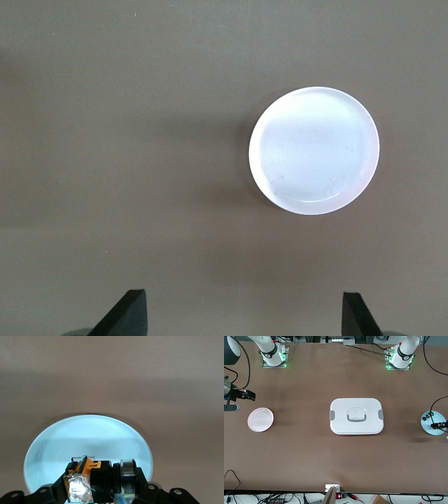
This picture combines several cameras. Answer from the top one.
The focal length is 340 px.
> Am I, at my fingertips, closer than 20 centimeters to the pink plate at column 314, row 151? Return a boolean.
False
